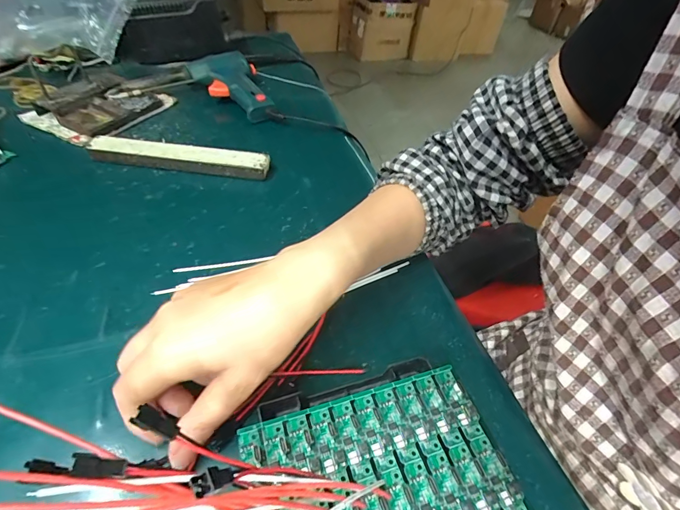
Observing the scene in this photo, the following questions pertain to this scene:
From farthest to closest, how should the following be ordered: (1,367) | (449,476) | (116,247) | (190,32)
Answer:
(190,32)
(116,247)
(1,367)
(449,476)

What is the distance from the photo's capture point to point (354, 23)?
8.046 feet

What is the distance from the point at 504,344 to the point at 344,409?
244mm

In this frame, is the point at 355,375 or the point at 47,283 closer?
the point at 355,375

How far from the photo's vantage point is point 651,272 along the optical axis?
19.4 cm

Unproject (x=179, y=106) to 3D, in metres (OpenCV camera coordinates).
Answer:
(-0.226, -0.208, 0.524)

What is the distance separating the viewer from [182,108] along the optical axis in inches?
20.63

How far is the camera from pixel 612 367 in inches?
8.59

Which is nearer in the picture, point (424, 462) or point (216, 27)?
point (424, 462)

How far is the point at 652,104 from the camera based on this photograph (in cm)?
19.8

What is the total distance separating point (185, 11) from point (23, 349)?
1.759 feet

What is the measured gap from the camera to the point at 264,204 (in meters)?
0.394

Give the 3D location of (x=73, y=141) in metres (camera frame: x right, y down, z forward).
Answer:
(-0.320, -0.137, 0.448)

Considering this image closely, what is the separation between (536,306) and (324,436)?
1.902 ft

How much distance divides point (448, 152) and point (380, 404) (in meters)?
0.213

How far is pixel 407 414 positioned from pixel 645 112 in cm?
21.5

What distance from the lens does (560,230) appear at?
0.239 m

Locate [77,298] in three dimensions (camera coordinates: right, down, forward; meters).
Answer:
(-0.209, 0.035, 0.297)

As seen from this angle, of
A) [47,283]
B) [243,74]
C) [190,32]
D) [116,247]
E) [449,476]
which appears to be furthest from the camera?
[190,32]

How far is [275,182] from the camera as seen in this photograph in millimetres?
423

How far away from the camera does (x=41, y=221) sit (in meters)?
0.353

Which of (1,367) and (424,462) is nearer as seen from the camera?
(424,462)

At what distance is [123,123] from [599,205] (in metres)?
0.520
